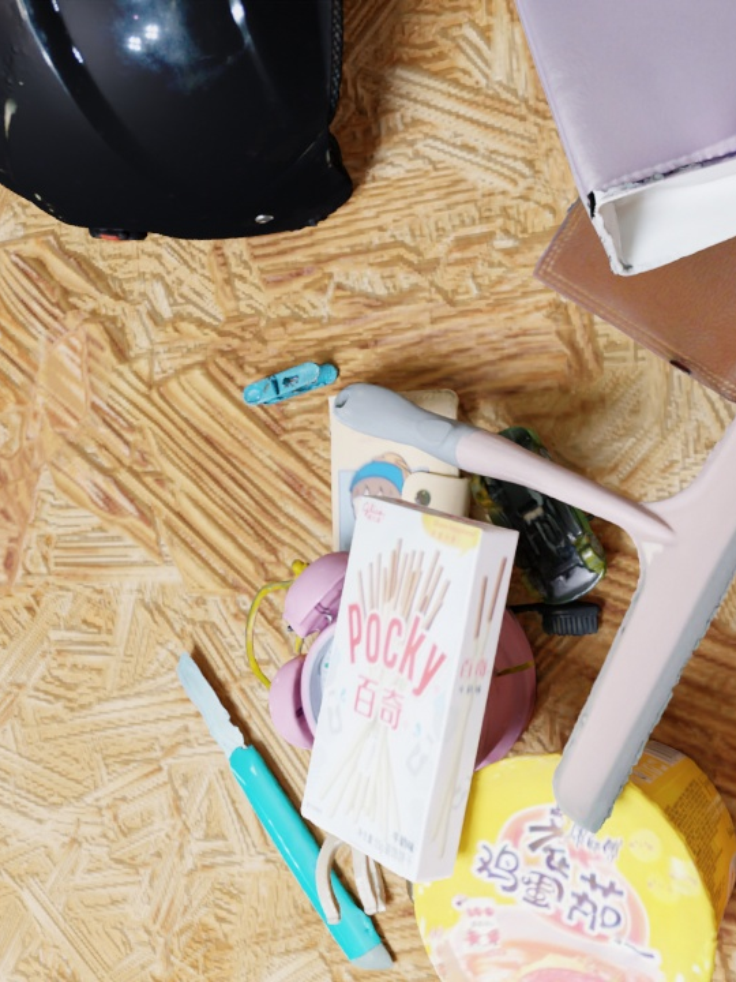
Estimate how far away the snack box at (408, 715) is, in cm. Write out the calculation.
Edges: (442, 515), (376, 862)
True size ≈ 15.9 cm
Size in pixels = √((442 - 376)² + (862 - 515)²) = 353 px
Focal length ≈ 1250 px
Depth = focal length · true size / size in pixels = 1250 · 15.9 / 353 = 56.3 cm
